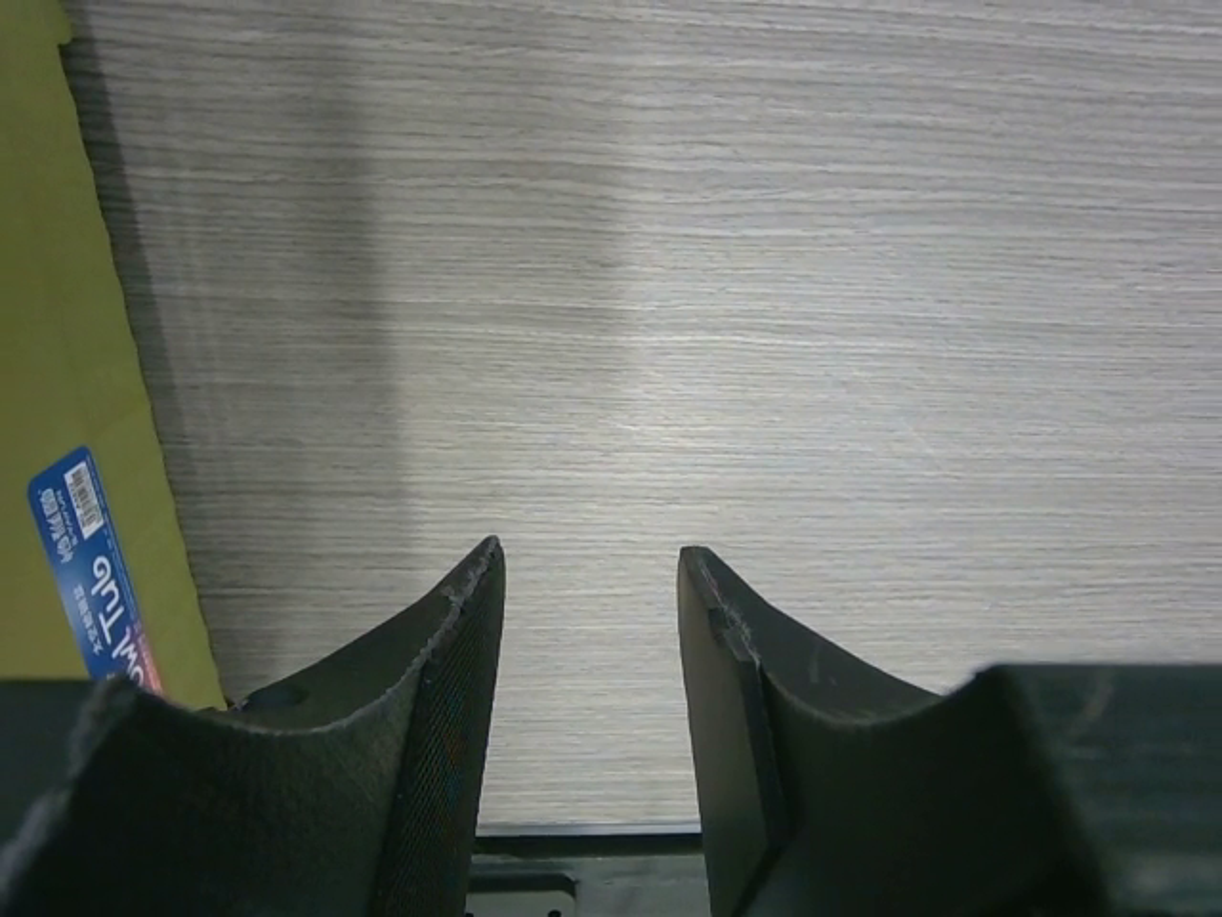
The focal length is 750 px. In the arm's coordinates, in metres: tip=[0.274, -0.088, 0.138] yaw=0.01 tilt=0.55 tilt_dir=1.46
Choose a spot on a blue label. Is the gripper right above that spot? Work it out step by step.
Blue label: pixel (69, 507)
Going straight down, the gripper lands at: (572, 400)
Gap right in the image ≈ -0.127 m
Gap up in the image ≈ -0.004 m
Image right, in the arm's axes = (cos(yaw), sin(yaw)) = (cos(0.01), sin(0.01)) = (1.000, 0.010)
Image up, in the arm's axes = (-sin(yaw), cos(yaw)) = (-0.010, 1.000)
Move = gap right × image right + gap up × image up = -0.127 × (1.000, 0.010) + (-0.004) × (-0.010, 1.000) = (-0.127, -0.005) m
Target = tip + move = (0.274, -0.088) + (-0.127, -0.005) = (0.147, -0.093) m
Distance to move = √((-0.127)² + (-0.005)²) = 0.127 m
Lined up (within 0.02 m)? 0.127 ≥ 0.02, so no
